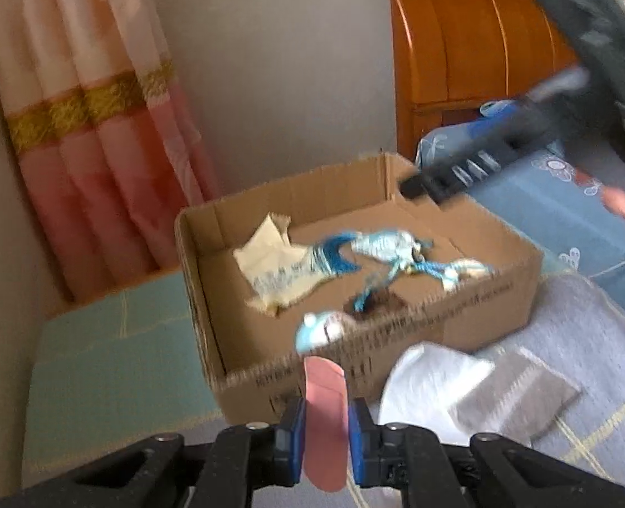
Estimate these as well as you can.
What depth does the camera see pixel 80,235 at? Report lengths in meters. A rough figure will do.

0.61

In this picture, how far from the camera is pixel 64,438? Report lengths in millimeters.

272

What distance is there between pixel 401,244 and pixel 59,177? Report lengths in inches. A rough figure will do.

21

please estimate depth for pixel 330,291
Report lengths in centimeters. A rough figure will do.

36

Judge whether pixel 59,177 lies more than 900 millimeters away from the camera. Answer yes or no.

No.

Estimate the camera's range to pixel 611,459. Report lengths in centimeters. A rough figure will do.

20

